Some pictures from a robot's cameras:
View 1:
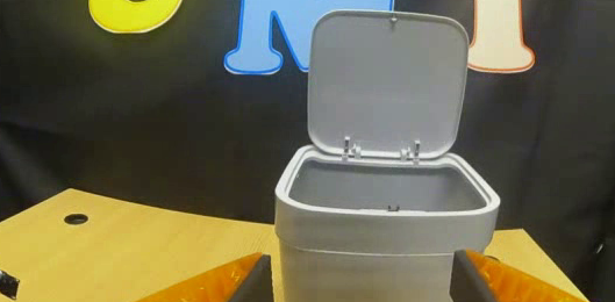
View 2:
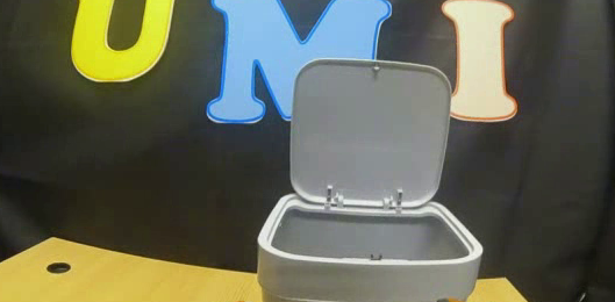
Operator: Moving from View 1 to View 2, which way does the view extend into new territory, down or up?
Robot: up
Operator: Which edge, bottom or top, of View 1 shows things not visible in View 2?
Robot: bottom
